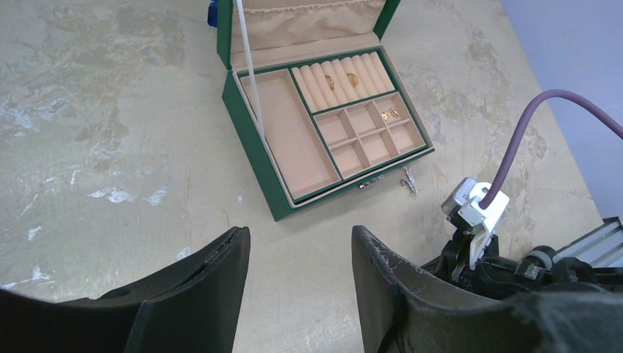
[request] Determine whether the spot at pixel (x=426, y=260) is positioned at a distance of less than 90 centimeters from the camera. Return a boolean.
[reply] true
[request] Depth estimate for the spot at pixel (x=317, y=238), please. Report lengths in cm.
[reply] 39.2 centimeters, roughly.
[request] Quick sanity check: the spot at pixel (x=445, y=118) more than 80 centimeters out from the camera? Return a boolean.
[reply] false
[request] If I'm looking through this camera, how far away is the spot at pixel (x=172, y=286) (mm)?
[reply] The depth is 76 millimeters.
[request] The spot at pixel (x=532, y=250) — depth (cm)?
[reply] 51.6 centimeters, roughly.
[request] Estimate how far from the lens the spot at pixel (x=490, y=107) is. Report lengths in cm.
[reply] About 59.7 centimeters from the camera.
